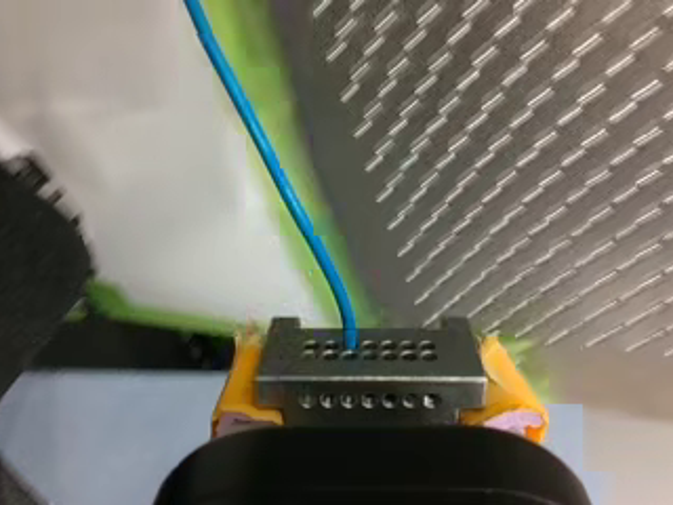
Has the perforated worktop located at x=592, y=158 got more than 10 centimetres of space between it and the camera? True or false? true
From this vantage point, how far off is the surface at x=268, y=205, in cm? around 39.4 centimetres
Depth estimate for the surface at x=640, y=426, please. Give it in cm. around 39.6 centimetres
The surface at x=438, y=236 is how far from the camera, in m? around 0.345 metres
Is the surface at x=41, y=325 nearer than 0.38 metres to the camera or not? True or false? false
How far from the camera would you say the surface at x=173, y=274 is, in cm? around 52.6 centimetres
